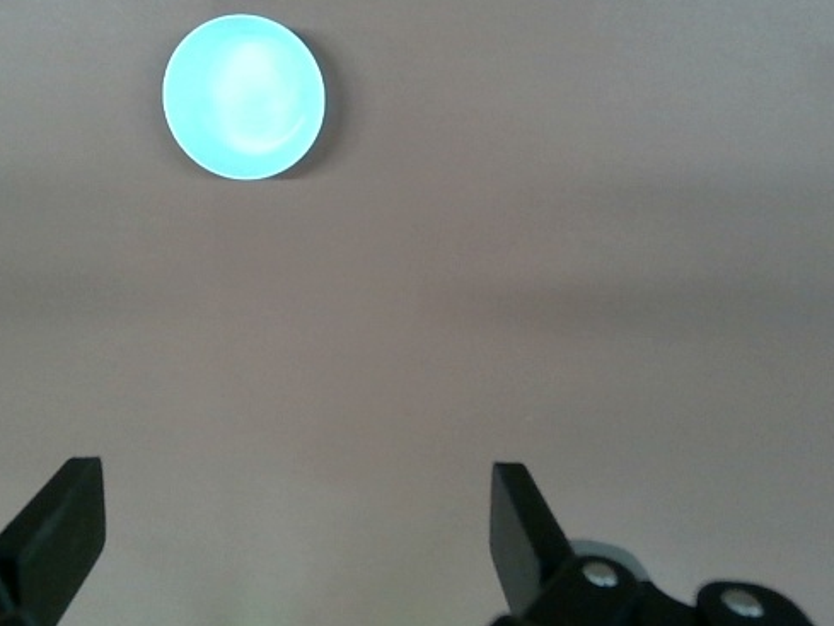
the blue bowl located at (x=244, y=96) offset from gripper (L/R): left: 6.7cm
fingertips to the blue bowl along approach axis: 38.1cm
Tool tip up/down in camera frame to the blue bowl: up
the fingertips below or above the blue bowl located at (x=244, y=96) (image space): below
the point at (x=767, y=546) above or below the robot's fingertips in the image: below
